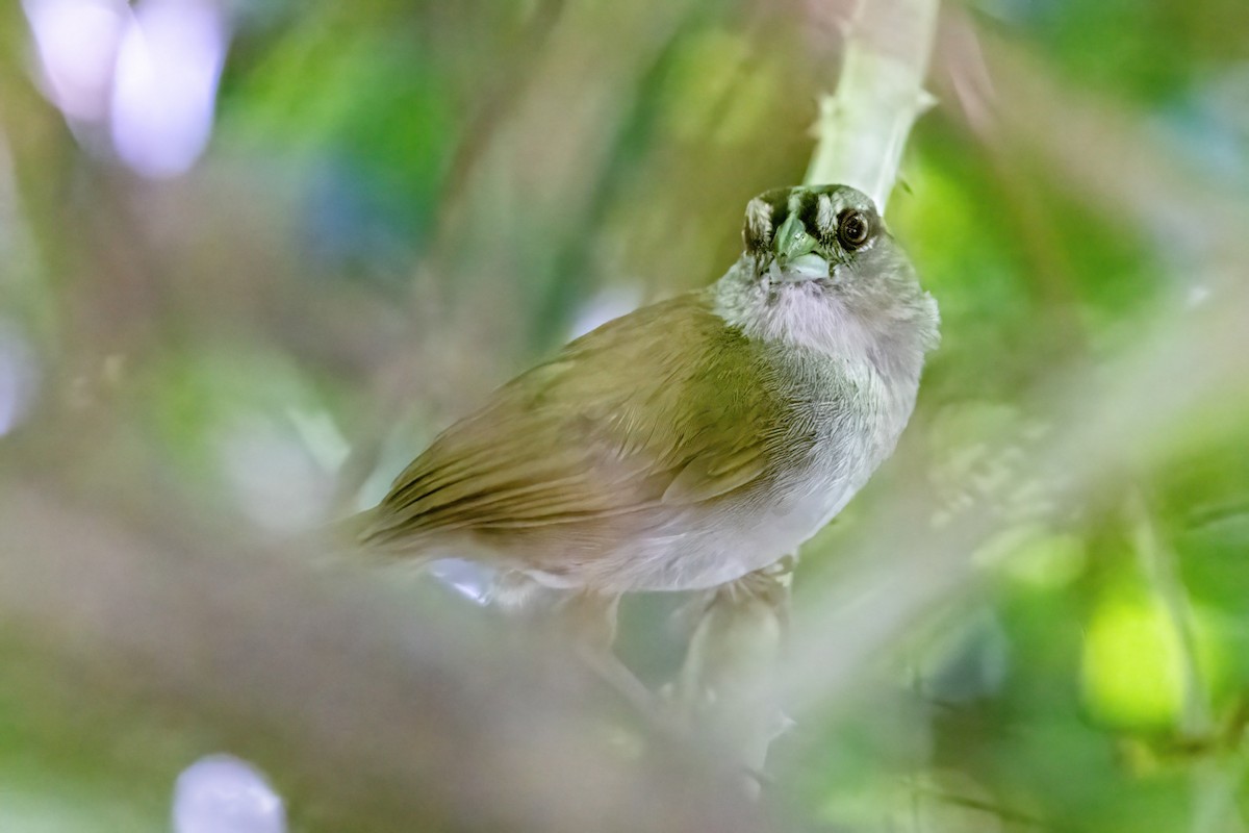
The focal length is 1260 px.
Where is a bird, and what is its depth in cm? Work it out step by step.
Position in the image: (688, 420)
Opposite edges: (388, 555), (923, 289)
Size in pixels = √((923 - 388)² + (555 - 289)²) = 597 px
Real size ≈ 10.0 cm
Depth = focal length × real size / size in pixels = 1260 × 10.0 / 597 = 21.1 cm
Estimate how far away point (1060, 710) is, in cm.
22.0
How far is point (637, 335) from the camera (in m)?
0.218
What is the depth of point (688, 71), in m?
0.229
